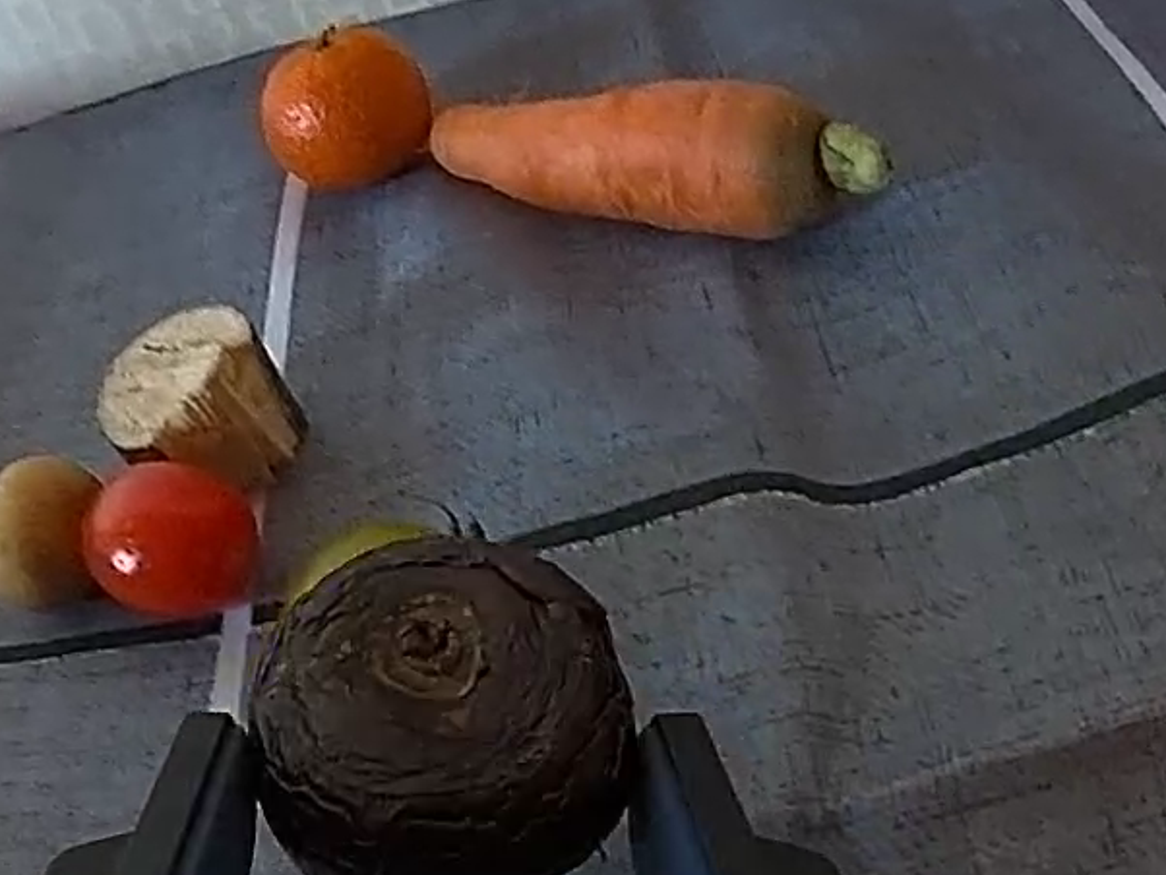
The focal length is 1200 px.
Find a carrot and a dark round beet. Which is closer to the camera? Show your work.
Carrot: pixel (663, 153), depth ~ 21.3 cm
Dark round beet: pixel (438, 713), depth ~ 11.3 cm
Depths: 11.3 < 21.3
Closer to the camera: dark round beet
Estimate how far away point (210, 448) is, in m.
0.204
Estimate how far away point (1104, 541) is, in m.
0.150
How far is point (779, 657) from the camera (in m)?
0.156
